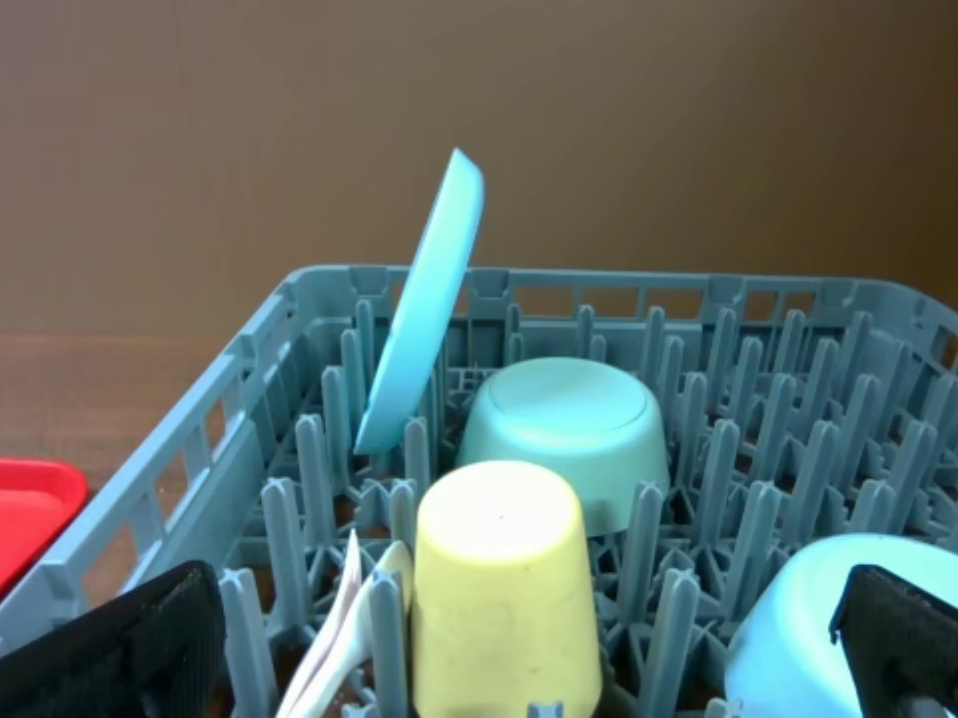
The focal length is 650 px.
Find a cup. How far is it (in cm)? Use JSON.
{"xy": [505, 579], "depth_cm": 20.4}
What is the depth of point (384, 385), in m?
0.305
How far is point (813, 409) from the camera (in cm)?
48.0
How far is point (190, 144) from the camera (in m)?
0.543
